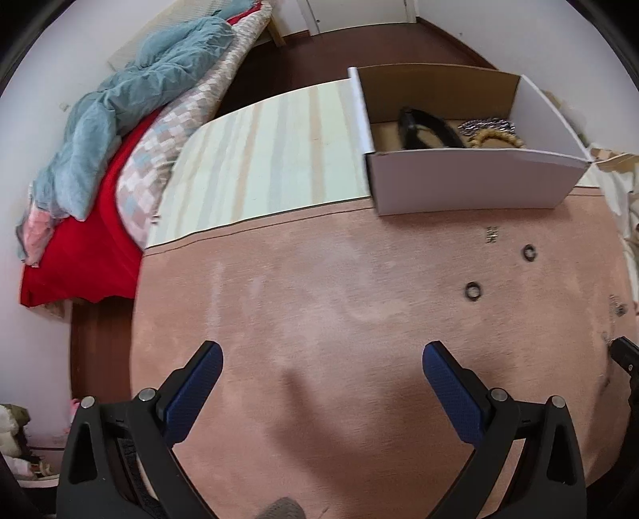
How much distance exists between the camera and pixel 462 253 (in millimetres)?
160

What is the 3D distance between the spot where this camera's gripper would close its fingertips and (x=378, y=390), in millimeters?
62

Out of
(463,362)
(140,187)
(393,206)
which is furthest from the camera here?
(140,187)

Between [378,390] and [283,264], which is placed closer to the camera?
[378,390]

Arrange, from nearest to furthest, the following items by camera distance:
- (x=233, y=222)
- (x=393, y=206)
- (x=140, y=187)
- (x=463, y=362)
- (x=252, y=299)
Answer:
(x=463, y=362) → (x=393, y=206) → (x=252, y=299) → (x=233, y=222) → (x=140, y=187)

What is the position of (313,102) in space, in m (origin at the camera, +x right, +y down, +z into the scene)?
(-0.010, -0.216, 0.260)

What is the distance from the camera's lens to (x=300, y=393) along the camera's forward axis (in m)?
0.160

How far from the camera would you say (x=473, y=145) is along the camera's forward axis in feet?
0.574

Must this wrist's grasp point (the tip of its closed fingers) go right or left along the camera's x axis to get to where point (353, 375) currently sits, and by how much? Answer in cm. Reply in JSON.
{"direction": "right", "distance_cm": 2.2}

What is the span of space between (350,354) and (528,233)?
17.6 cm

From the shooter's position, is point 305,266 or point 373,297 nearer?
point 373,297

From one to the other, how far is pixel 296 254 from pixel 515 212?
0.192 meters

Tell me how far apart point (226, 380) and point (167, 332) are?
8.8 cm

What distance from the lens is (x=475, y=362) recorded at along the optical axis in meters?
0.135

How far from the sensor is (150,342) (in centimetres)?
20.9

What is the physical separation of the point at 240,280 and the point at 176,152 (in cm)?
34.1

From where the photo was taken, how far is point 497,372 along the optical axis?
4.99 inches

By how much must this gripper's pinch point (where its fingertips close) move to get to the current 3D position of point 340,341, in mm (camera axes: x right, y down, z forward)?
(13, 15, 35)

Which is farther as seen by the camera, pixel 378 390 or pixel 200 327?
pixel 200 327

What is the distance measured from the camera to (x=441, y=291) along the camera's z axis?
0.514ft

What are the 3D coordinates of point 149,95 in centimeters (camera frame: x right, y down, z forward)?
(-35.5, -36.2, 30.8)

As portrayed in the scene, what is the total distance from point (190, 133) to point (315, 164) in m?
0.351

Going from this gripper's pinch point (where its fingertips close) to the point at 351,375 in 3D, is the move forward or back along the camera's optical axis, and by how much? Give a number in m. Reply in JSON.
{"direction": "forward", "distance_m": 0.025}

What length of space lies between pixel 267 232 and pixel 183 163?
0.216m

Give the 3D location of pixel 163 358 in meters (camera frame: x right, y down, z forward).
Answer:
(-0.159, 0.088, 0.199)

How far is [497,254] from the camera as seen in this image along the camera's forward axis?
0.152 m

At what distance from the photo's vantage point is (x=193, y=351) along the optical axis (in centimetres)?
19.3
